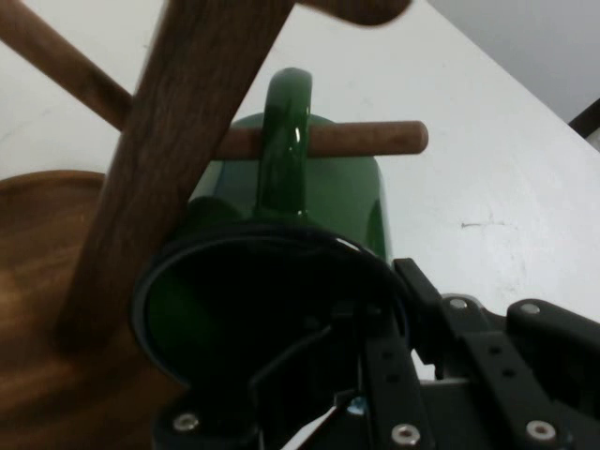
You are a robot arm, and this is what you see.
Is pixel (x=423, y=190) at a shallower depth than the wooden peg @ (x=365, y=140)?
No.
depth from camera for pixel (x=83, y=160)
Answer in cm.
Roughly 29.7 cm.
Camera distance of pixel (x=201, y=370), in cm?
It's roughly 19.1 cm from the lens.
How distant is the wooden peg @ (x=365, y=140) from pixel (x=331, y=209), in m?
0.025 m or so.
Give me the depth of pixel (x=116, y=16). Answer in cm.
36.4 cm.
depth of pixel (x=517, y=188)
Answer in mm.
Its depth is about 505 mm.
